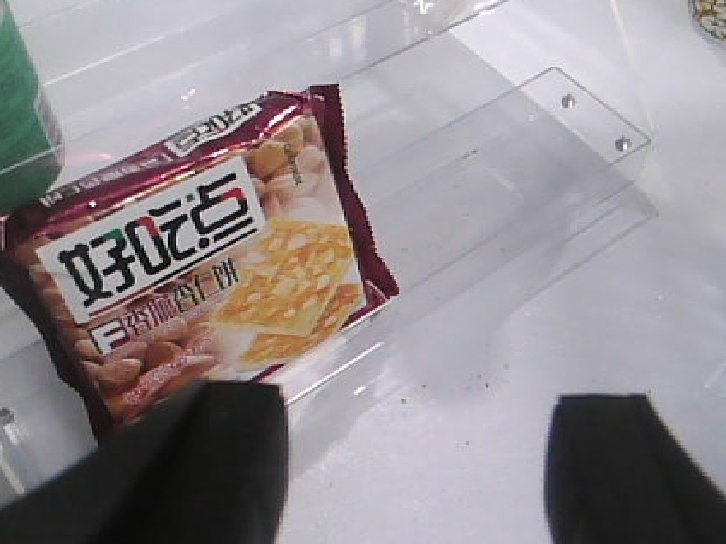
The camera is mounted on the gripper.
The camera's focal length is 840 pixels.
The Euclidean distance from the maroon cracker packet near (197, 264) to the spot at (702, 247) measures 27.3 centimeters.
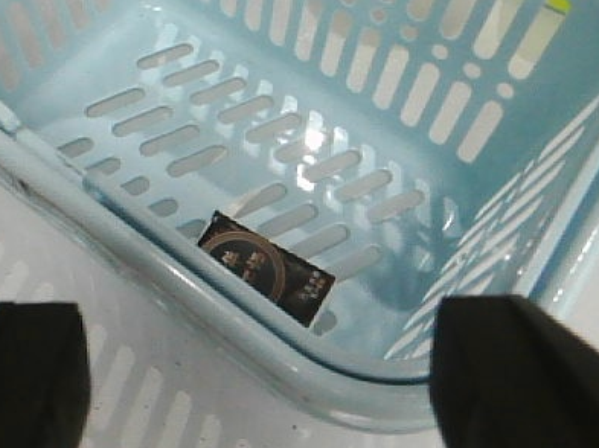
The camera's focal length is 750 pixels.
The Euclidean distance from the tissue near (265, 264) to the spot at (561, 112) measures 15.8 centimeters.
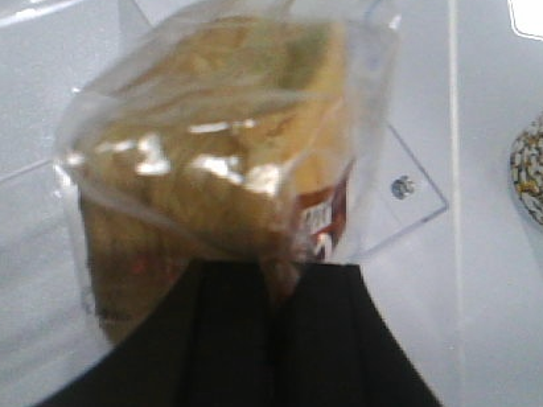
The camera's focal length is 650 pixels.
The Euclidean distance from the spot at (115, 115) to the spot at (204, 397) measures 8.7 centimeters.
